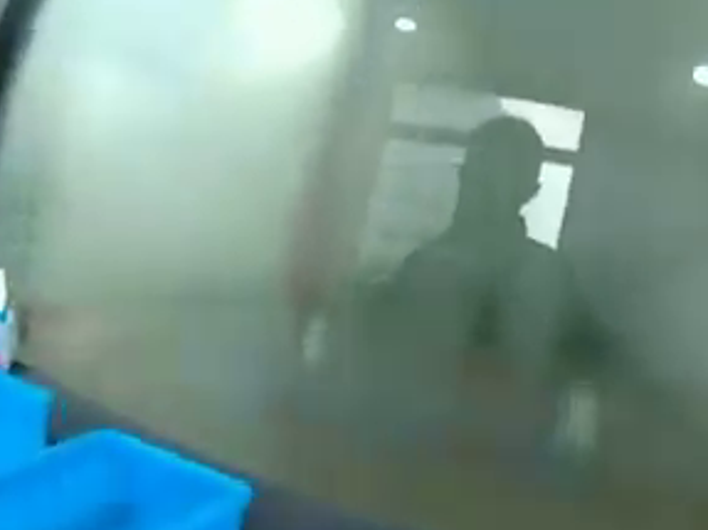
Between the spot at (588, 321) and the spot at (386, 144), which is further from where the shot was taken? Return JSON. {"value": "spot at (386, 144)"}
Quick one: depth of the spot at (23, 299), in centimeters? Return JSON. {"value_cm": 58.0}
How far away from the viewer does the spot at (270, 99) sit, in centimeters? Return JSON. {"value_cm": 43.2}
Order the spot at (270, 474) and the spot at (203, 474) by distance to the camera: which is closest? Return JSON. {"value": "spot at (203, 474)"}
Find the real distance, not the image one, between the spot at (588, 321) and the spot at (203, 474). (Unit: centimeters) Return JSON. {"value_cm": 25.6}
Compute the depth of the spot at (289, 210) in camera coordinates. (Unit: centimeters) Return JSON. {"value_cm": 41.4}
